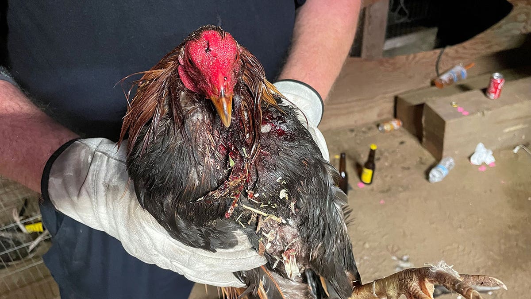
Operator: ok so the rooster near (249, 177) and the dark blue pants, which one is further away from the camera in this shot
Return JSON.
Robot: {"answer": "dark blue pants"}
Operator: Is the spot at pixel (224, 168) farther from the camera than the spot at pixel (36, 166), or is it the other way around? Return JSON.
Robot: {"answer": "spot at pixel (36, 166)"}
Operator: What distance separates the spot at pixel (36, 166) from the dark blue pants near (101, 265)? [centimetres] Return JSON.
Robot: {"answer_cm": 15.1}
